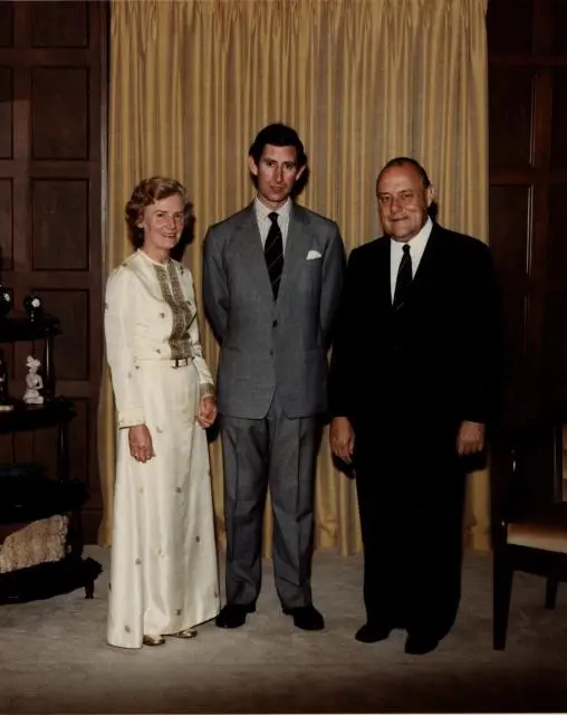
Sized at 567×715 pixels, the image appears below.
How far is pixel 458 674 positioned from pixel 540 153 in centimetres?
246

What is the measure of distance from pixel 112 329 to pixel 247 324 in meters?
0.50

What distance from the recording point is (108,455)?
15.1 feet

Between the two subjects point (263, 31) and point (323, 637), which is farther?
point (263, 31)

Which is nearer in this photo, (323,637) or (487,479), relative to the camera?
(323,637)

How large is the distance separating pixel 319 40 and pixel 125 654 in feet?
9.07

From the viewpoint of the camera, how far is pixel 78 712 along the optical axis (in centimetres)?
293

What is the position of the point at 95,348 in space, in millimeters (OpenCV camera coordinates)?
(-887, -45, 4613)

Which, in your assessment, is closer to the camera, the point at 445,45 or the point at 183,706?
the point at 183,706

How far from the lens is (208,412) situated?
3539mm

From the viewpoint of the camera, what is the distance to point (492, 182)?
4547 millimetres

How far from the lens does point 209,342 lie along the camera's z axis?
15.0 feet

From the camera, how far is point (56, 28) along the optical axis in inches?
176

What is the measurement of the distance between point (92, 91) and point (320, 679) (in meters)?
2.81

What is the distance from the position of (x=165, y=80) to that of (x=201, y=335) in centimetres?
116

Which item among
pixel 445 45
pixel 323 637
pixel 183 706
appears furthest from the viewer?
pixel 445 45

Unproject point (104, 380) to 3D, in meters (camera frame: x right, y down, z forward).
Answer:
(-0.84, 0.11, 4.57)

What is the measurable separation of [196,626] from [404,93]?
2.49 metres

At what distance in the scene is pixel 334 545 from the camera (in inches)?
183

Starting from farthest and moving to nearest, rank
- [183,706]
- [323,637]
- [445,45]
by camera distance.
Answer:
[445,45] > [323,637] > [183,706]

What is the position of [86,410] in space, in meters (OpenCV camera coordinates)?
(-0.94, 0.25, 4.67)

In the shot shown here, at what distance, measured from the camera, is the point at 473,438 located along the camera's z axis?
339 cm

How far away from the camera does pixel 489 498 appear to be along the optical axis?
4605 millimetres
